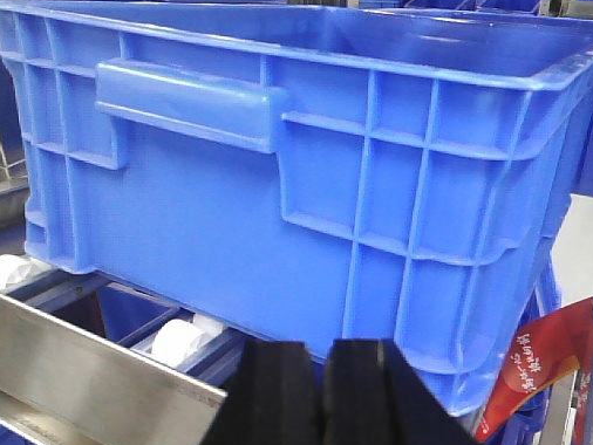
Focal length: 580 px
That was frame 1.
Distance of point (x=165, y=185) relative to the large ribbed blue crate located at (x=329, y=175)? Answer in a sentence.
The distance is about 0.102 m.

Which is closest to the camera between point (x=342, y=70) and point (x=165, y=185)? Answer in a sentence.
I'd say point (x=342, y=70).

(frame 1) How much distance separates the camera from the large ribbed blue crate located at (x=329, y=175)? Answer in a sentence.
The camera is 0.262 m from the large ribbed blue crate located at (x=329, y=175).

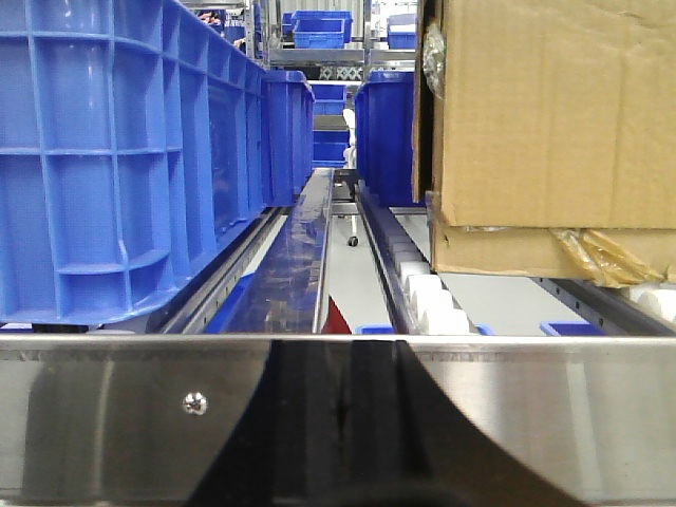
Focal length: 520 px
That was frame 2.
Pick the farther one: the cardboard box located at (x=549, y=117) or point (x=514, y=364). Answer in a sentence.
The more distant is the cardboard box located at (x=549, y=117).

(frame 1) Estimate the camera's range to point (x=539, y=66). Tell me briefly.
0.574 m or so.

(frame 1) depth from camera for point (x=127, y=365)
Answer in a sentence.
It's about 0.278 m away.

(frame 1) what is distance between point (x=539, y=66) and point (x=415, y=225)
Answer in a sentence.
My estimate is 0.408 m.

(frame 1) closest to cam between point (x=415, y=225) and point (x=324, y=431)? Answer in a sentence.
The nearer one is point (x=324, y=431).

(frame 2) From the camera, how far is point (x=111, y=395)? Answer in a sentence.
It's 0.166 m away.

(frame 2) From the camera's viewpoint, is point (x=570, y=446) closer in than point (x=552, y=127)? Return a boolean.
true

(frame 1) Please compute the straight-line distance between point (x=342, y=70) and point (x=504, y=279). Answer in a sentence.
That's roughly 0.120 m.

